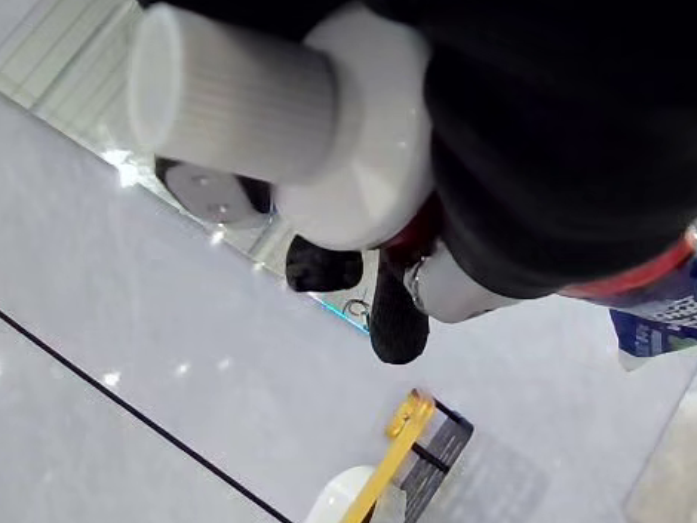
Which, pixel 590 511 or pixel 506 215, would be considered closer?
pixel 506 215

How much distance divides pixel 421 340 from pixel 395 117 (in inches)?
3.26

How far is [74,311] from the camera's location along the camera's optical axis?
49.8 cm

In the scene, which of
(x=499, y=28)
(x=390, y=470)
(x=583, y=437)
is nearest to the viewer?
(x=499, y=28)

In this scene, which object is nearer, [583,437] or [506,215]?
[506,215]

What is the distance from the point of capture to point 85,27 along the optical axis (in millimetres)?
534

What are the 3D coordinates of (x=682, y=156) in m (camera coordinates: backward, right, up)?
(-0.051, 0.040, 0.013)

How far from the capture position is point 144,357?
0.48m

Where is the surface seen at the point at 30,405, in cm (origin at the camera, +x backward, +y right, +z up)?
(-48.2, -31.9, -14.5)

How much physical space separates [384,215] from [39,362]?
541mm

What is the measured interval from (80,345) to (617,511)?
56.1cm

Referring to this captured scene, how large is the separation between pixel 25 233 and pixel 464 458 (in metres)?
0.52

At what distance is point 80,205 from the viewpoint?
52.1 centimetres

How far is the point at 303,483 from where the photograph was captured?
17.56 inches

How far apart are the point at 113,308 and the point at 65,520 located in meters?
0.20

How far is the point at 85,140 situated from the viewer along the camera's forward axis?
1.746ft

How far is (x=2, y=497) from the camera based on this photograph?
46.8cm

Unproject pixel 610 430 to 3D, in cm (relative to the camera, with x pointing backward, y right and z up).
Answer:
(-43.3, 26.1, -16.8)

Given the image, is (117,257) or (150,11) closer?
(150,11)

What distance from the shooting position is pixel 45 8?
0.54 metres

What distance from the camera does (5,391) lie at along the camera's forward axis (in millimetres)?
486

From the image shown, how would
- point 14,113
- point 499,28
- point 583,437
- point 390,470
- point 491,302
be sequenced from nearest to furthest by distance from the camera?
point 499,28
point 491,302
point 390,470
point 583,437
point 14,113
